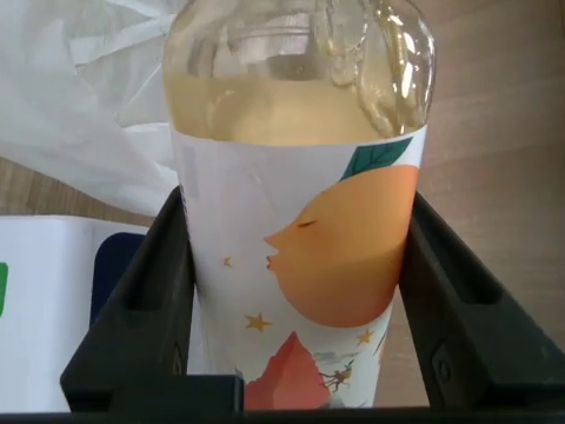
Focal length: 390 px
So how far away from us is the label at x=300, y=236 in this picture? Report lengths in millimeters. 83 mm.
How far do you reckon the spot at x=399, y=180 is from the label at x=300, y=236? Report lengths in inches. 1.0 in.
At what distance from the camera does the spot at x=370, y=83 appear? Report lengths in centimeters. 7.4 cm.
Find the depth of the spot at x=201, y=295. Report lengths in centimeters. 10.2 cm.
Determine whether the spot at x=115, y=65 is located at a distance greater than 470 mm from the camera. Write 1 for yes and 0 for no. 0
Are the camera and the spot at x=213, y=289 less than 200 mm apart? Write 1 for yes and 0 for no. 1
